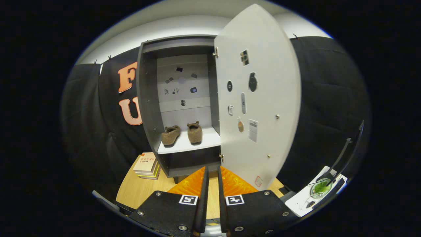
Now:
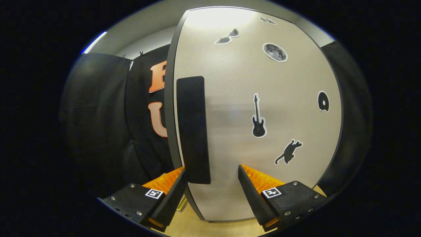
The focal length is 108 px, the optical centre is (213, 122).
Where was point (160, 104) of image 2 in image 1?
[128, 100]
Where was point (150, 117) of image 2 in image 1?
[121, 111]
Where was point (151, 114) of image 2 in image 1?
[122, 109]
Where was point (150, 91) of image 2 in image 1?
[119, 91]
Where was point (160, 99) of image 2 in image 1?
[128, 97]
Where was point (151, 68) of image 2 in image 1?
[118, 72]
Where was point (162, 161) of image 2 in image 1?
[136, 146]
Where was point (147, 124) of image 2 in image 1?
[120, 117]
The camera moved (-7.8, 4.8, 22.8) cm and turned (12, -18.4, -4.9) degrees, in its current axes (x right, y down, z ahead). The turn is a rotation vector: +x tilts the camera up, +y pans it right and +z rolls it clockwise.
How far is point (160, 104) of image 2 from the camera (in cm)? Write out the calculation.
Match in image 1: (128, 100)
Lens distortion: too large to triangulate
Estimated depth ≈ 69.4 cm
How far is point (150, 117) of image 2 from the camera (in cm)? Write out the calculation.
Match in image 1: (121, 111)
Lens distortion: too large to triangulate
Estimated depth ≈ 72.1 cm
